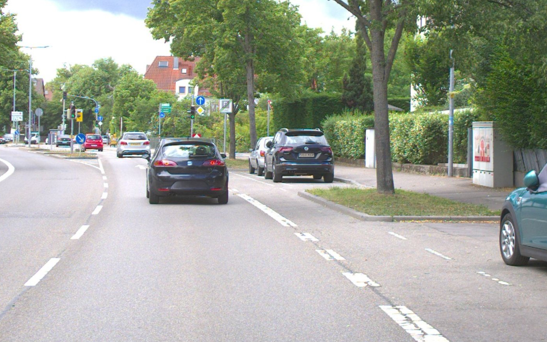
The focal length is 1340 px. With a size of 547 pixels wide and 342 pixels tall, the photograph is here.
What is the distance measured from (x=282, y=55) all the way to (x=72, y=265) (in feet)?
128

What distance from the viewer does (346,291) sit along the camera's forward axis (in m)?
13.1

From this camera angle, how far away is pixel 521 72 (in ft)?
102

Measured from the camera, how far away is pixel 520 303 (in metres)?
12.2

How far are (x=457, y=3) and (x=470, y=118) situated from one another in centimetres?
1328

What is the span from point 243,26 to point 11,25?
9469 millimetres

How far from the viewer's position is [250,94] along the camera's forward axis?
203 ft

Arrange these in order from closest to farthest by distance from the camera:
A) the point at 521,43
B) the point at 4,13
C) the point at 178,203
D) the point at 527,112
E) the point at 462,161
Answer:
the point at 521,43
the point at 178,203
the point at 527,112
the point at 462,161
the point at 4,13

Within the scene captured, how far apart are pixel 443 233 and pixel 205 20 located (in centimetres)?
3172

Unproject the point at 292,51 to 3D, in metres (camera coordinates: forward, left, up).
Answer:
(53.71, -0.77, 4.77)

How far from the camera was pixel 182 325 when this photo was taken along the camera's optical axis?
10.8 meters

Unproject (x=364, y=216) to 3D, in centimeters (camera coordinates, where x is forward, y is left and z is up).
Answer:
(2443, -165, -81)

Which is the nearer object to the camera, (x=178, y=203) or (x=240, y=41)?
(x=178, y=203)

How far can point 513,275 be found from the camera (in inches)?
570

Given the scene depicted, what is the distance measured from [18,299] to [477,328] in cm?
438

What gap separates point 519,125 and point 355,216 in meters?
8.52

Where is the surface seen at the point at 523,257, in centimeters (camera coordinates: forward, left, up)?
(1542, -286, -98)

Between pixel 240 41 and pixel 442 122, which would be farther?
pixel 240 41

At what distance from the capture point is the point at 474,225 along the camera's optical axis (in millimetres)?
22184

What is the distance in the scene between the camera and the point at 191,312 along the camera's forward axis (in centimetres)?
1148

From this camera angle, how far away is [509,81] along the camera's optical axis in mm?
32143

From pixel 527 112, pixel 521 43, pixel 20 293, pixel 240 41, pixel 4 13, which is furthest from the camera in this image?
pixel 4 13
